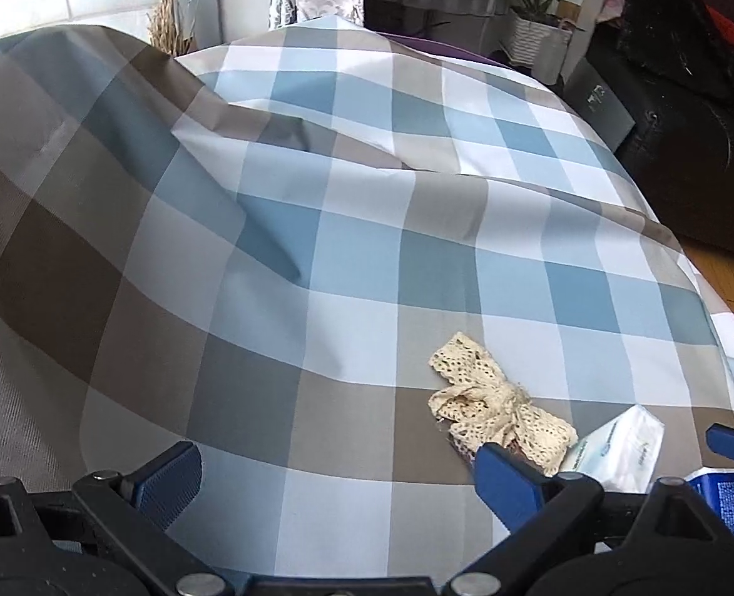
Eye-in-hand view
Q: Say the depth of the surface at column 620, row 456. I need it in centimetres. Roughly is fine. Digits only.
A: 20
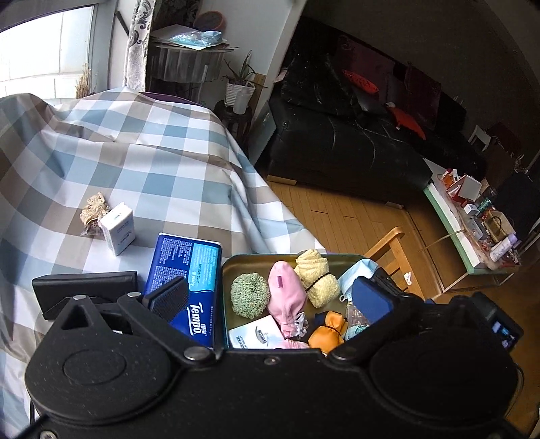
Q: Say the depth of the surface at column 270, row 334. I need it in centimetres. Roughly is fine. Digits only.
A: 32
